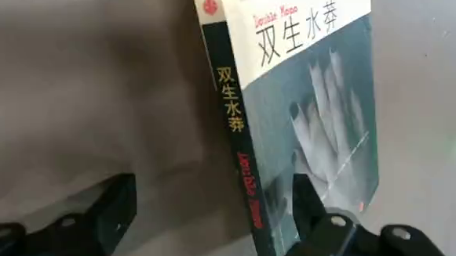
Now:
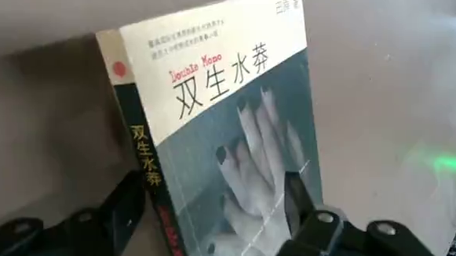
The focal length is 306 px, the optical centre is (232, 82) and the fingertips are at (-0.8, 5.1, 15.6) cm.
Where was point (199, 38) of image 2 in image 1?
out of view
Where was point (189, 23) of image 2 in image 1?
out of view
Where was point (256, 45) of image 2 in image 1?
[327, 1]
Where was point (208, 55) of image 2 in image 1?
[286, 5]
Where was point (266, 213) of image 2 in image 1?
[330, 178]
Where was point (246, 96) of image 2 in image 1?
[316, 54]
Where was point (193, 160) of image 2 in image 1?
[271, 111]
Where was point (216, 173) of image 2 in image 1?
[289, 128]
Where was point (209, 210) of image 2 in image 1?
[283, 166]
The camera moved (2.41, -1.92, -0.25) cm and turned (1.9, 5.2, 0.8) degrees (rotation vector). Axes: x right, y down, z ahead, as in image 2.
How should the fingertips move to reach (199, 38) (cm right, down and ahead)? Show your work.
In image 1: out of view, so can't triangulate
Depth by eye: about 14.8 cm
Right of the camera = (x - centre x) * depth / focal length = (199 - 232) * 14.8 / 306 = -1.6 cm
Down from the camera = (y - centre y) * depth / focal length = (38 - 82) * 14.8 / 306 = -2.1 cm
Offset = (right, down, depth) - fingertips = (-1.6, -2.1, 14.8) - (-0.8, 5.1, 15.6) = (-0.8, -7.2, -0.8) cm
Between the fingers? no
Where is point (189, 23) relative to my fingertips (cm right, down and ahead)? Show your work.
In image 1: out of view, so can't triangulate
Depth by eye: about 14.2 cm
Right of the camera = (x - centre x) * depth / focal length = (189 - 232) * 14.2 / 306 = -2.0 cm
Down from the camera = (y - centre y) * depth / focal length = (23 - 82) * 14.2 / 306 = -2.7 cm
Offset = (right, down, depth) - fingertips = (-2.0, -2.7, 14.2) - (-0.8, 5.1, 15.6) = (-1.2, -7.8, -1.4) cm
Between the fingers? no
